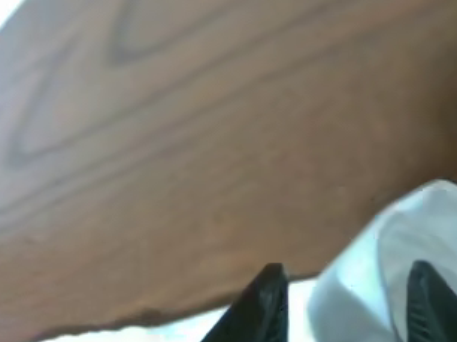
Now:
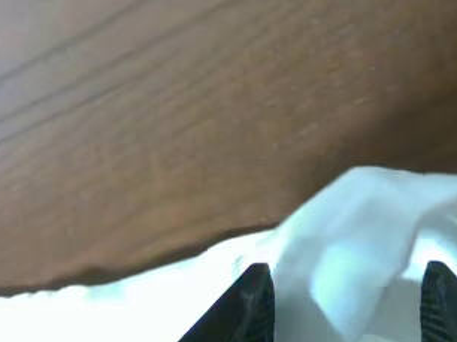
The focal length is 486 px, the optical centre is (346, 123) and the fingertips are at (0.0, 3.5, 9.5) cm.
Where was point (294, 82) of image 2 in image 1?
[325, 150]
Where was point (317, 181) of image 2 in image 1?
[347, 237]
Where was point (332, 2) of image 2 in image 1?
[356, 79]
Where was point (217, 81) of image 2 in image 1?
[258, 146]
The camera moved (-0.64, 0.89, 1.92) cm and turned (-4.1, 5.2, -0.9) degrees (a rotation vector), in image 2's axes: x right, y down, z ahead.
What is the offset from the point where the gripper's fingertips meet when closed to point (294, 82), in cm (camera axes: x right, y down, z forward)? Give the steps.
In image 1: (325, 150)
Lens distortion: small
Without the rotation = (325, 150) rotated by (4.1, -5.2, 0.9) degrees = (280, 115)
Parallax in y = 115 − 82 = 33 px
Pixels from centre = 115 − 123 = -8 px
Depth = (focal length × move down − pixels from centre × move ahead) / parallax = (486 × 0.89 − (-8) × 1.92) / 33 = (432.54 − (-15.36)) / 33 = 447.9 / 33 = 13.6 cm
Right of the camera = (x − centre x) × depth / focal length = (294 − 346) × 13.6 / 486 = -1.5 cm
Down from the camera = (y − centre y) × depth / focal length = (82 − 123) × 13.6 / 486 = -1.1 cm
Offset = (right, down, depth) − fingertips = (-1.5, -1.1, 13.6) − (0.0, 3.5, 9.5) = (-1.5, -4.6, 4.1) cm
Would closing now pinch that exact spot? no
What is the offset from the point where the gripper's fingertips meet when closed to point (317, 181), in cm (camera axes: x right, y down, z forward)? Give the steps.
In image 1: (347, 237)
Lens distortion: small
Without the rotation = (347, 237) rotated by (4.1, -5.2, 0.9) degrees = (302, 201)
Parallax in y = 201 − 181 = 20 px
Pixels from centre = 201 − 123 = 78 px
Depth = (focal length × move down − pixels from centre × move ahead) / parallax = (486 × 0.89 − 78 × 1.92) / 20 = (432.54 − 149.76) / 20 = 282.78 / 20 = 14.1 cm
Right of the camera = (x − centre x) × depth / focal length = (317 − 346) × 14.1 / 486 = -0.8 cm
Down from the camera = (y − centre y) × depth / focal length = (181 − 123) × 14.1 / 486 = 1.7 cm
Offset = (right, down, depth) − fingertips = (-0.8, 1.7, 14.1) − (0.0, 3.5, 9.5) = (-0.8, -1.8, 4.6) cm
Would closing now pinch that exact spot? no
